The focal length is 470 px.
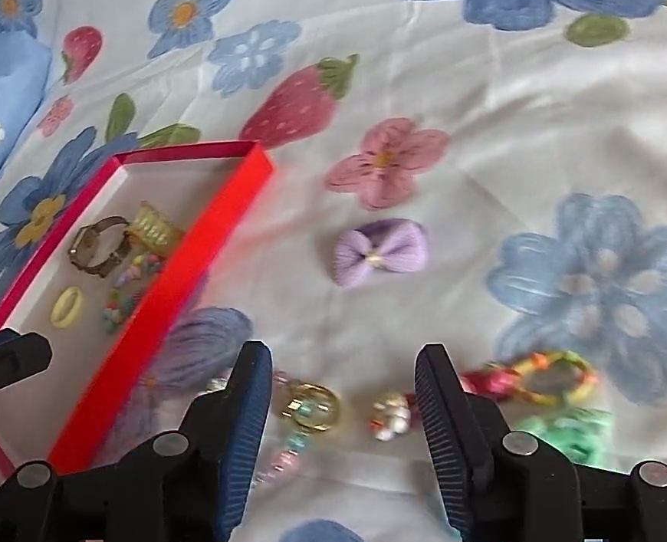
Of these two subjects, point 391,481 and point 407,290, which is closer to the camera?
point 391,481

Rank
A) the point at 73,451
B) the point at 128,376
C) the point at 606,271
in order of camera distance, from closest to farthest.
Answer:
the point at 606,271, the point at 73,451, the point at 128,376

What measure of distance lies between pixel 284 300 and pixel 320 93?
20.0cm

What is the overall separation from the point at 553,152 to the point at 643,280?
0.304 ft

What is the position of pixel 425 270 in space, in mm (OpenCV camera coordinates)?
(46, 0, 234)

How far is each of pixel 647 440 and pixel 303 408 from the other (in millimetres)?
147

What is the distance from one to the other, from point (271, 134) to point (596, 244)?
0.896ft

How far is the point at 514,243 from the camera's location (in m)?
0.22

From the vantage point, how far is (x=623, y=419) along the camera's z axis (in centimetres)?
15.1

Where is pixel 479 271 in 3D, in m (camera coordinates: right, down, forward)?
(0.070, 0.001, 0.219)

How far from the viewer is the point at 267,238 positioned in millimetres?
299

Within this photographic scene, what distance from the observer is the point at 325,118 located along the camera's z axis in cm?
35.2

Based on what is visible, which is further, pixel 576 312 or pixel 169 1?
pixel 169 1

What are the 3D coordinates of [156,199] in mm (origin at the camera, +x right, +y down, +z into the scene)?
(-155, -61, 391)

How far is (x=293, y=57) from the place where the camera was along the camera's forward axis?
43.5 cm

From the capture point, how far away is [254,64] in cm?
46.2

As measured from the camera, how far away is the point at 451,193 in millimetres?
256

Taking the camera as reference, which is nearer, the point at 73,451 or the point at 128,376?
the point at 73,451

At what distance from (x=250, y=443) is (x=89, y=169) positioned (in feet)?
1.63

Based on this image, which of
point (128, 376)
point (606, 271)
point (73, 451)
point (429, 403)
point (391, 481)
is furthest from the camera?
point (128, 376)

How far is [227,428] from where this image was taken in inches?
3.41

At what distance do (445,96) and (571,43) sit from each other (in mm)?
108

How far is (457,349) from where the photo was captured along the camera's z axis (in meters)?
0.20
